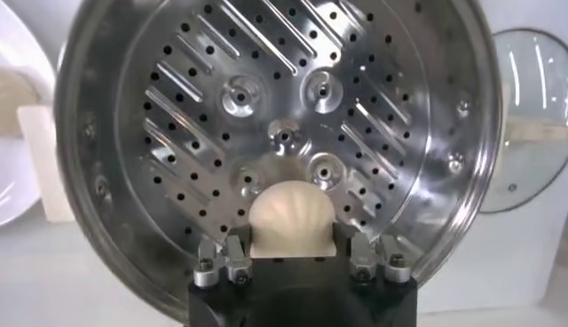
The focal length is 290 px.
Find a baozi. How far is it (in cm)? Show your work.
Location: (293, 216)
Opposite edges: (248, 220), (334, 218)
Apparent size = √((334 − 248)² + (220 − 218)²) = 86 px
Real size ≈ 7.0 cm
Distance = focal length × real size ÷ apparent size = 290 × 7.0 ÷ 86 = 23.6 cm
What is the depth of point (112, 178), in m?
0.228
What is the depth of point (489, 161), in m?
0.214
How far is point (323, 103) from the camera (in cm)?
26.5
